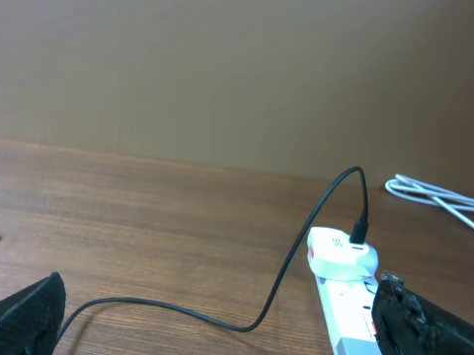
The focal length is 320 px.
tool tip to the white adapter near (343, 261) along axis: 19 cm.
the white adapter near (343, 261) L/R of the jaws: Right.
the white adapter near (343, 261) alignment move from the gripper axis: 13 cm right, 15 cm down.
